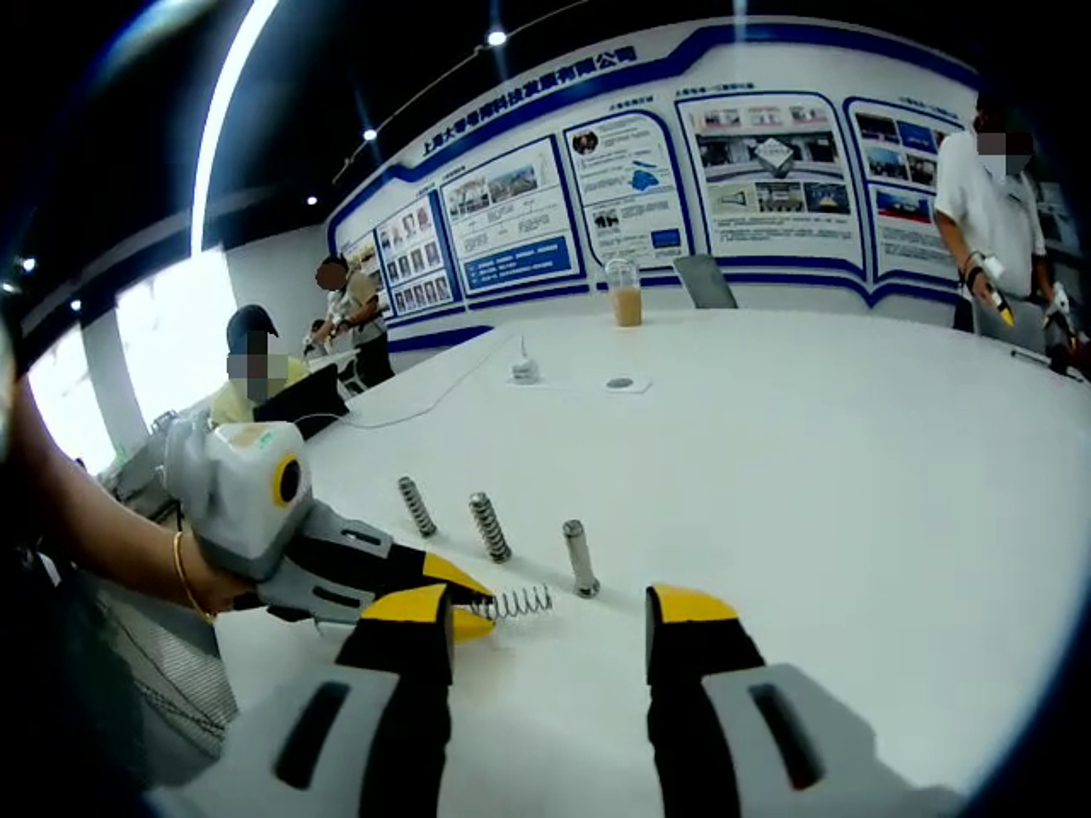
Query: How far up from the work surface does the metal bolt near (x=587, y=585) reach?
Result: approximately 2.3 in
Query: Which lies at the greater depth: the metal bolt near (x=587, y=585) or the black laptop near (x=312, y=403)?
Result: the black laptop
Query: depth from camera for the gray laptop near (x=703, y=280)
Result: approximately 43.4 in
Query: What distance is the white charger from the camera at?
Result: approximately 23.3 in
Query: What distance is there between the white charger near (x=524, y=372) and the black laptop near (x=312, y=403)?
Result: approximately 18.6 in
